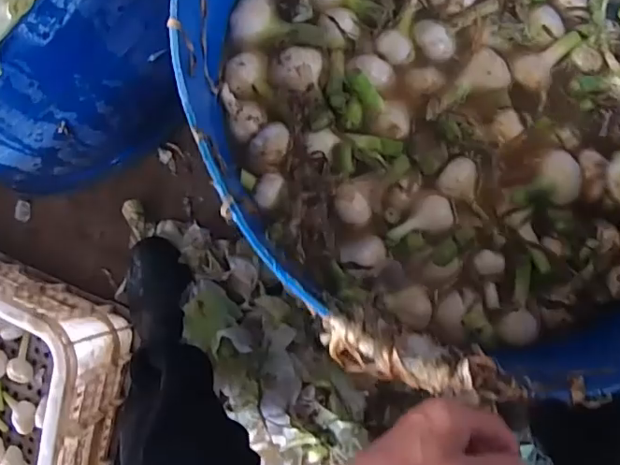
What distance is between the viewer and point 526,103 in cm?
56.1

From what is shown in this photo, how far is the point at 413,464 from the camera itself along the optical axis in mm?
312

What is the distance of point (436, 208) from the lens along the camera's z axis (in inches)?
21.44

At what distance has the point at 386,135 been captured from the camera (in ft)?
1.81

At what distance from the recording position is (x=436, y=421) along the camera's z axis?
32.7cm

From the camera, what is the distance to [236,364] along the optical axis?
74.0 cm

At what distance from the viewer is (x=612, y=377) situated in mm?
386

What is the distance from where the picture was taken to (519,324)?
538 mm

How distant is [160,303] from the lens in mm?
741
